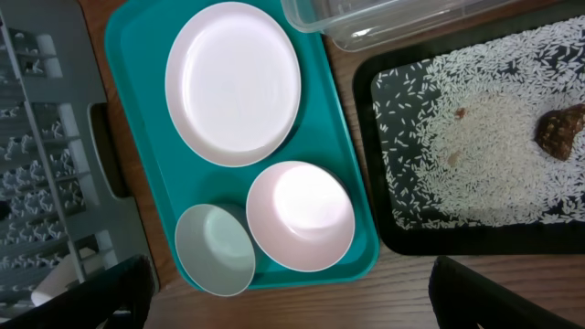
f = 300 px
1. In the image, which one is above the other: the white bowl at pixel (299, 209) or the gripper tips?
the white bowl at pixel (299, 209)
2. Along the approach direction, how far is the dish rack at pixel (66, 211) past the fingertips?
~25.5 centimetres
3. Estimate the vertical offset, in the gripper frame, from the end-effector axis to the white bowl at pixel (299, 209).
down: 12.4 centimetres
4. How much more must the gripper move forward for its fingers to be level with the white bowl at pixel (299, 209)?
~22.4 centimetres
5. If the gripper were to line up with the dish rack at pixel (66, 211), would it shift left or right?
left
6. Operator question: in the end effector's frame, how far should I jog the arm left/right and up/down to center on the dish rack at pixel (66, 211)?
left: 30.0 centimetres, down: 15.0 centimetres
